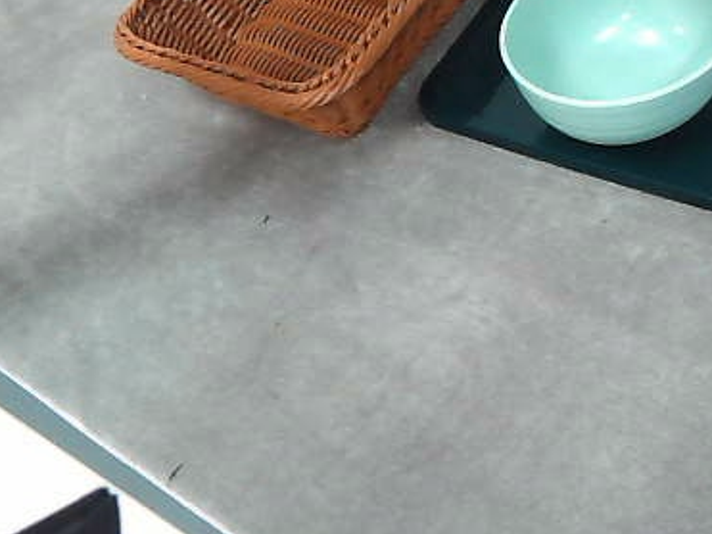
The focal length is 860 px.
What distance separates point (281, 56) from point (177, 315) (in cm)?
19.7

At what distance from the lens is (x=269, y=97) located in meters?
0.486

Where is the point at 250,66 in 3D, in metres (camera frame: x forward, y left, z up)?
(0.594, 0.069, 0.134)

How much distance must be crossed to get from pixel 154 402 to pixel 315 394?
92 mm

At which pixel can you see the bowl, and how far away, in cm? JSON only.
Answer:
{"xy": [622, 41], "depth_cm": 47.7}

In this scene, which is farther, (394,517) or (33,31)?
(33,31)

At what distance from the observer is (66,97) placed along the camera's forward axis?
2.161ft

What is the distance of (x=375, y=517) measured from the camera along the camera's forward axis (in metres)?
0.383

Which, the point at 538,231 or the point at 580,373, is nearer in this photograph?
the point at 580,373

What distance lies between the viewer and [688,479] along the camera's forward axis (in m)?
0.344

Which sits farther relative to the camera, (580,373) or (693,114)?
(693,114)

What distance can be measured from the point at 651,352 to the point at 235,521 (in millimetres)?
208

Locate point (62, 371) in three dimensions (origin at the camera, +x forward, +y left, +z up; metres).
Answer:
(0.501, 0.163, -0.059)

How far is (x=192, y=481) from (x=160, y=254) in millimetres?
155

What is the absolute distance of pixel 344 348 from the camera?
1.451 ft

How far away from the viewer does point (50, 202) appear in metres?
0.593

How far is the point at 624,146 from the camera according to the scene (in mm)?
453

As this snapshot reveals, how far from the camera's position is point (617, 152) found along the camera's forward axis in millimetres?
451
